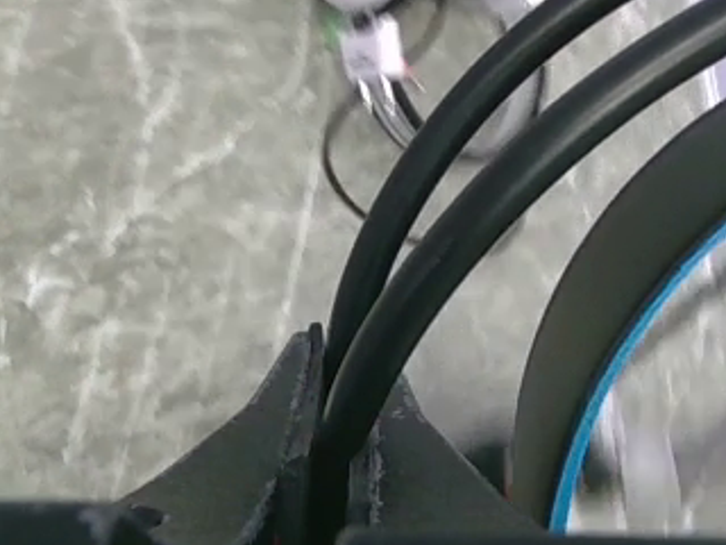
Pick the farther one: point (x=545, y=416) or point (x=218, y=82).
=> point (x=218, y=82)
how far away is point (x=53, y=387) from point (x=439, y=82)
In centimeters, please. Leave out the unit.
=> 32.6
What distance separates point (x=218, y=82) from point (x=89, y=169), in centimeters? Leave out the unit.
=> 9.6
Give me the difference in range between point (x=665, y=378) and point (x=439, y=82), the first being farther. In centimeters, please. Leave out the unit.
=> 9.6
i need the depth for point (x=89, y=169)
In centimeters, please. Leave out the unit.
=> 48.4
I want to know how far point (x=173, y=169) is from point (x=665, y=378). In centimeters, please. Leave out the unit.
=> 43.3
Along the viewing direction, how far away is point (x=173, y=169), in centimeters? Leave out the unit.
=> 51.0
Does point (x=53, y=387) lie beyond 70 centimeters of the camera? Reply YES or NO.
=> NO
